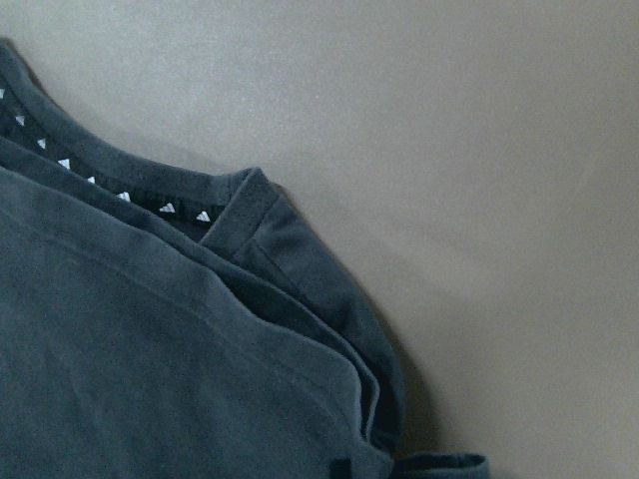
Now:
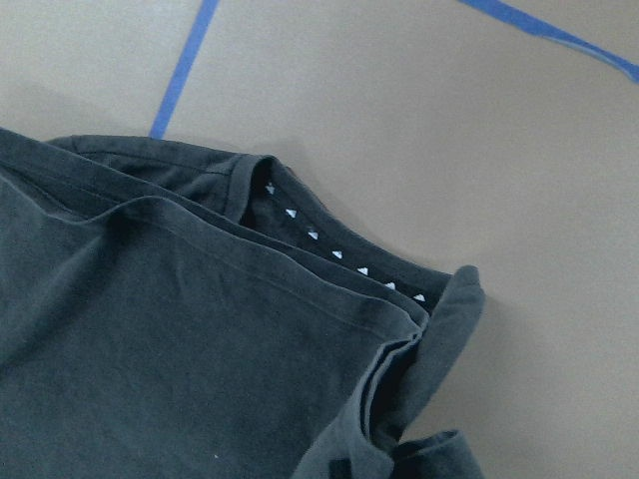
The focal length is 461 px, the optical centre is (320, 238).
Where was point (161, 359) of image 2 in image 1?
out of view
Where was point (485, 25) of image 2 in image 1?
out of view
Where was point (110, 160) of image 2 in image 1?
out of view
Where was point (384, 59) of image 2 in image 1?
out of view
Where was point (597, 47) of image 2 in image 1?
out of view
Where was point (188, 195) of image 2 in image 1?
out of view
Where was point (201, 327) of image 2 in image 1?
out of view
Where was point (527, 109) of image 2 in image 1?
out of view
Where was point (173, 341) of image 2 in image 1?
out of view
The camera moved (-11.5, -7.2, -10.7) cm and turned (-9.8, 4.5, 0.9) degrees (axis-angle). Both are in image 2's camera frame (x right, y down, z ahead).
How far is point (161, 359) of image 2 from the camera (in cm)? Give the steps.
Match in image 1: out of view, so can't triangulate
Depth by eye ≈ 29.1 cm
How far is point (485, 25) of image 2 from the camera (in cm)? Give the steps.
Match in image 1: out of view, so can't triangulate
Depth by eye ≈ 27.8 cm
